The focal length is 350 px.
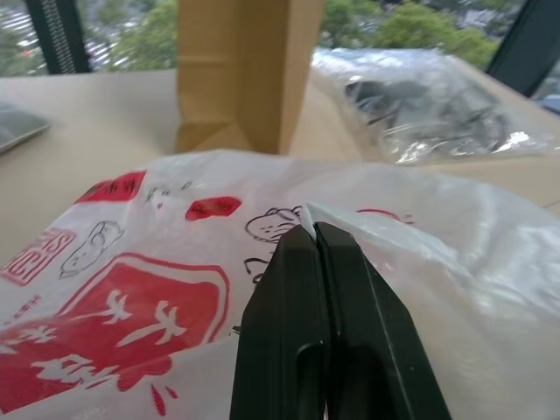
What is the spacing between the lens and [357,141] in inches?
15.49

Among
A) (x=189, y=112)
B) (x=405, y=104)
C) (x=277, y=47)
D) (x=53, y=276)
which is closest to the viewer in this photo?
(x=53, y=276)

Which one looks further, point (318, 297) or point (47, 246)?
point (47, 246)

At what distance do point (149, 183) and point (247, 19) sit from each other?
14.0cm

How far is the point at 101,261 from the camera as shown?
0.542 feet

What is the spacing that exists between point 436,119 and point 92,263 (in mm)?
381

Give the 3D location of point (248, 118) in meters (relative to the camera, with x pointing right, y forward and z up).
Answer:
(-0.027, 0.295, 0.079)

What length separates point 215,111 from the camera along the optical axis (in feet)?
1.010

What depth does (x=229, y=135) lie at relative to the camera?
31.3 centimetres

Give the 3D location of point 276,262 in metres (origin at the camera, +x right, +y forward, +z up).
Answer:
(-0.001, 0.074, -0.011)

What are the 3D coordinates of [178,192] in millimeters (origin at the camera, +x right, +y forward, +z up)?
(-53, 182, 10)

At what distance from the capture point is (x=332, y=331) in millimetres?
61

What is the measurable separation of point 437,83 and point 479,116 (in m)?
0.071

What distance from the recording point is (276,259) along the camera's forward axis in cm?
7.5

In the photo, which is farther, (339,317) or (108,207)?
(108,207)

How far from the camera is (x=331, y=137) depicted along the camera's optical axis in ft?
1.287

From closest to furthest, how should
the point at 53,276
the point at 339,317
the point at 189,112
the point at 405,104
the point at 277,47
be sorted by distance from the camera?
1. the point at 339,317
2. the point at 53,276
3. the point at 277,47
4. the point at 189,112
5. the point at 405,104

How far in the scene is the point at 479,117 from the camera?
0.418 metres

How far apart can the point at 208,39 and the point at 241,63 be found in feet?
0.098

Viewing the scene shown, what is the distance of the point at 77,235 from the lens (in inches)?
7.01

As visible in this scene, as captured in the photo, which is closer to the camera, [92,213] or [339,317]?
[339,317]

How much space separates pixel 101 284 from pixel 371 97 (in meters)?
0.374

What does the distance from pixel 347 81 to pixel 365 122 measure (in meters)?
0.078
